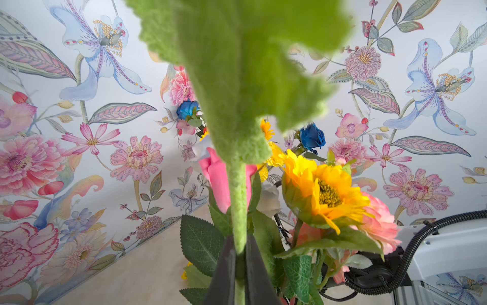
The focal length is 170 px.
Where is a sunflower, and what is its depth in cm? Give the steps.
Position in the image: (322, 198)
Endpoints: (312, 226), (331, 165)
Size in the image = sqrt((331 - 312)^2 + (226 - 165)^2) = 64 px
Actual size ≈ 6.1 cm
Distance = focal length * actual size / size in the image = 170 * 6.1 / 64 = 16.2 cm
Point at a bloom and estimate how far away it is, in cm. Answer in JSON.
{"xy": [418, 189], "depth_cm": 54.5}
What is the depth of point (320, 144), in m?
0.386
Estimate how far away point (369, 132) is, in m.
0.590
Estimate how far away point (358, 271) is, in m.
0.291
